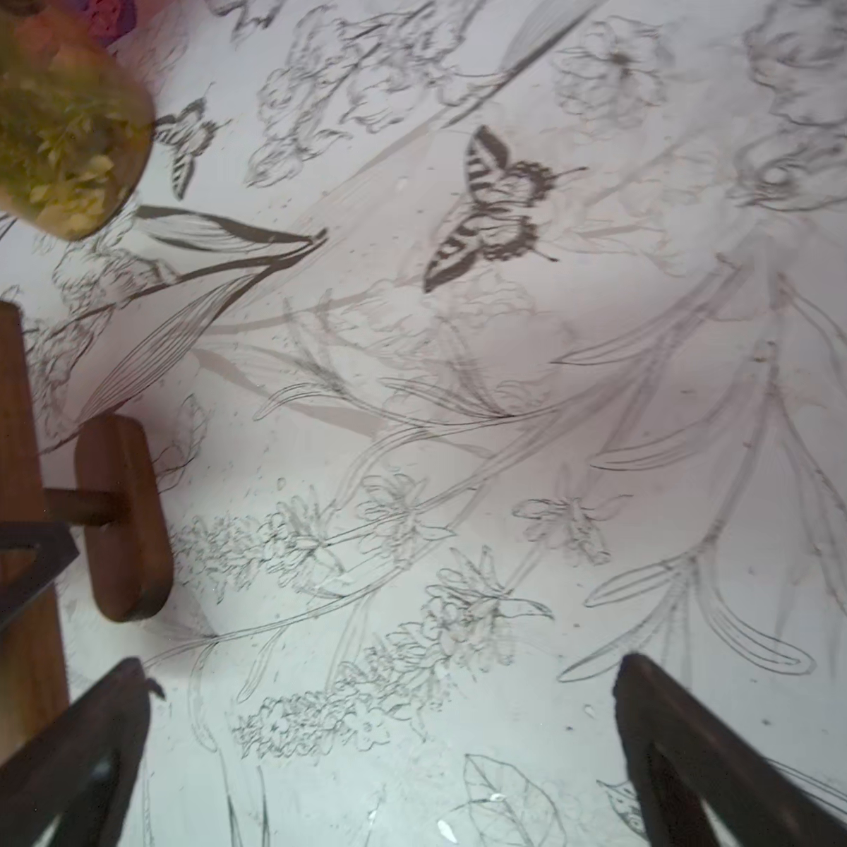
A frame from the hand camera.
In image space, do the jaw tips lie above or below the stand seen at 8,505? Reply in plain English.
In the camera image, the jaw tips are below the stand seen at 8,505.
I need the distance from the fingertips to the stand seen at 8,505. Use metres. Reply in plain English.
Roughly 0.225 meters.
